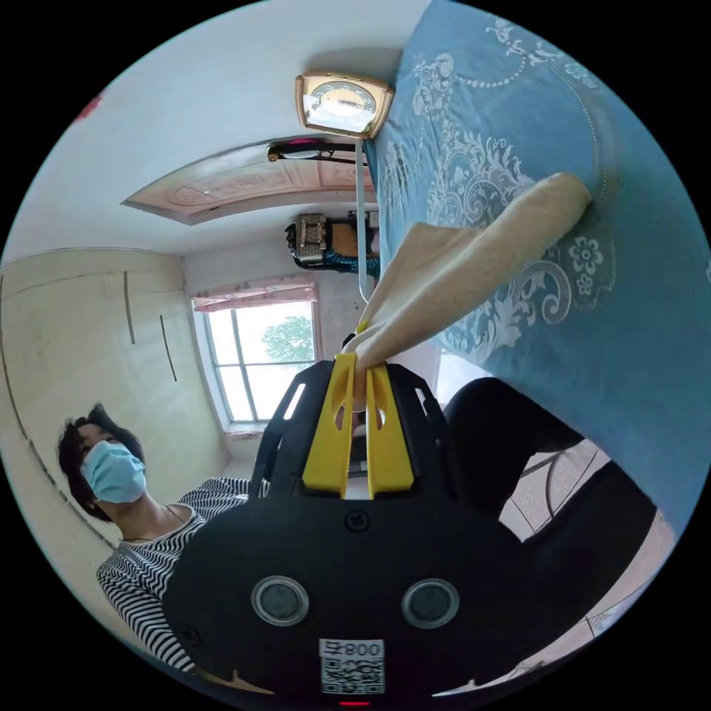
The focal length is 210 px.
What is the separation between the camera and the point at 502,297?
32.0 centimetres

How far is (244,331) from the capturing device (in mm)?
4202

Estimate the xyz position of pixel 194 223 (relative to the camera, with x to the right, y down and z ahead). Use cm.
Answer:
(-235.2, -195.3, 202.7)

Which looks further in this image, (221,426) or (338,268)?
(221,426)

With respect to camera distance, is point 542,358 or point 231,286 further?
point 231,286

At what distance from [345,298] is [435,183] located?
357.4 cm

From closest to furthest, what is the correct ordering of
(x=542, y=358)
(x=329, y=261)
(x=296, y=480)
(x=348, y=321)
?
(x=296, y=480)
(x=542, y=358)
(x=329, y=261)
(x=348, y=321)

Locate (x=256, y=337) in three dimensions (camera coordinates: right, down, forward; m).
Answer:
(-2.269, -0.506, 4.282)

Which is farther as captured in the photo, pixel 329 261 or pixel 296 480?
pixel 329 261

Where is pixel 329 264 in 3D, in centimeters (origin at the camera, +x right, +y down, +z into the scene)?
(-47.3, -153.3, 314.0)

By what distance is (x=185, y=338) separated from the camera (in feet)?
11.94

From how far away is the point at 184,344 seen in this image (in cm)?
358.8

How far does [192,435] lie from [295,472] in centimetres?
527.7

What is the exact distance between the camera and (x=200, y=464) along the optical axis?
11.763ft

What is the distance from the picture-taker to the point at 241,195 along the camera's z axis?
1.83 metres

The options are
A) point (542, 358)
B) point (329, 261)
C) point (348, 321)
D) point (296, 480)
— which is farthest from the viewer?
point (348, 321)

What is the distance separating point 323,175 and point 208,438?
5.59 m

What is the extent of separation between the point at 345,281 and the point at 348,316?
2.293ft

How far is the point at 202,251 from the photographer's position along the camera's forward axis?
3.26 meters

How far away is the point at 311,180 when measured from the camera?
1776mm

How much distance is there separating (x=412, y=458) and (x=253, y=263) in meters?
4.47

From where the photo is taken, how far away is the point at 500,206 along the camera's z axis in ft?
0.86

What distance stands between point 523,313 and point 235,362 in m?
5.28
